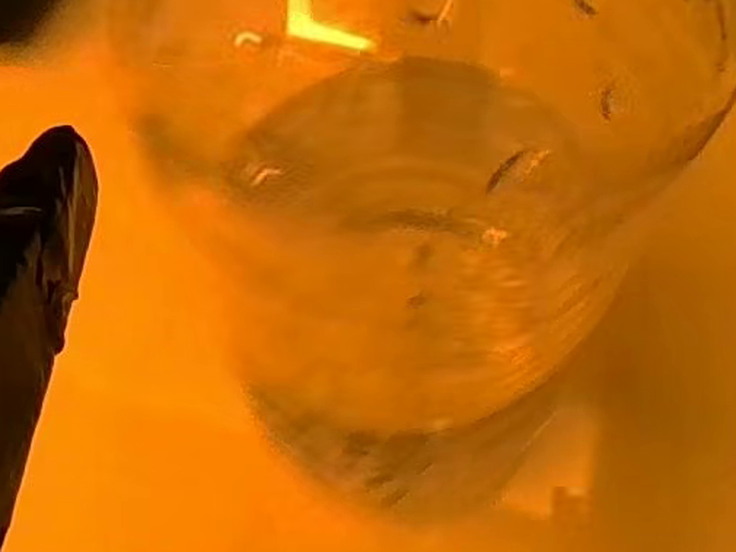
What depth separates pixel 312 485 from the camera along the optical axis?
209 mm

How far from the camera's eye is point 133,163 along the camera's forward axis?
242 mm

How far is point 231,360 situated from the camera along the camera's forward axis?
219 millimetres

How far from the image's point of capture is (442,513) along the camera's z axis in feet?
0.671
